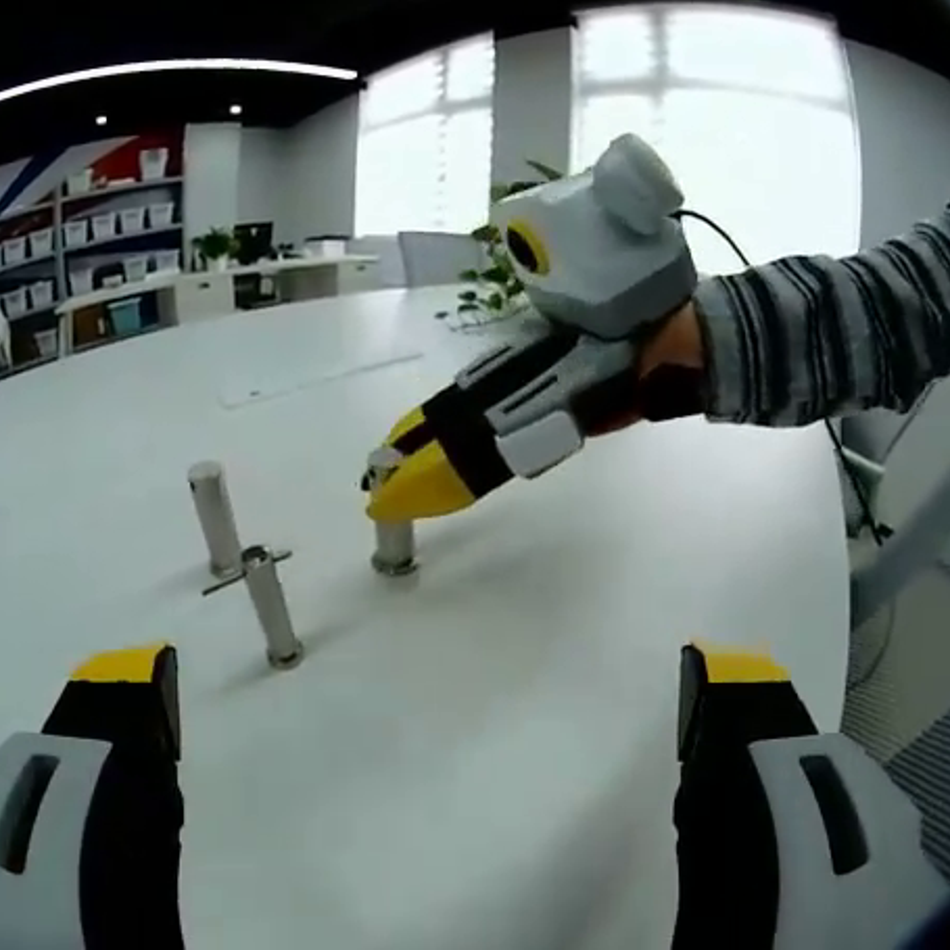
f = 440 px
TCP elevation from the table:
66 millimetres.
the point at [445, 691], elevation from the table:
0 millimetres.
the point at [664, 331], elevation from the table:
145 millimetres.
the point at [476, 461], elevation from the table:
84 millimetres.
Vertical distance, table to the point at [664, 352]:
136 millimetres.
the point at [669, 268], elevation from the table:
172 millimetres.
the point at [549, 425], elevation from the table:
105 millimetres.
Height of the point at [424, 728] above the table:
0 millimetres.
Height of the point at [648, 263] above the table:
172 millimetres.
